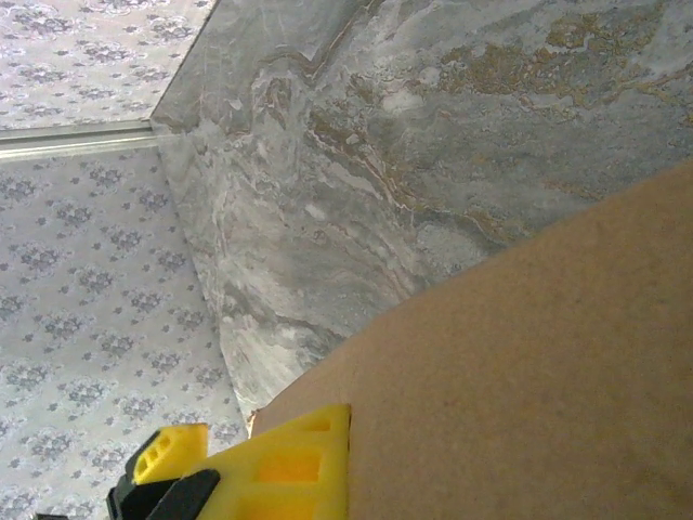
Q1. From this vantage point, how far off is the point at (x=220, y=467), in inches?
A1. I'd estimate 2.5 inches.

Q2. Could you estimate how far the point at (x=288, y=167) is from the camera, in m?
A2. Close to 0.447 meters.

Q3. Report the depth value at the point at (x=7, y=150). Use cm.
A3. Looks like 64.9 centimeters.

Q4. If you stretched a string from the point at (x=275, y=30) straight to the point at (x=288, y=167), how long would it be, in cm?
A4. The distance is about 12.9 centimeters.

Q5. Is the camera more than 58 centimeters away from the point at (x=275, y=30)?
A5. no

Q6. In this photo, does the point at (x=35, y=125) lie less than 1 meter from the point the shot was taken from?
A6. yes

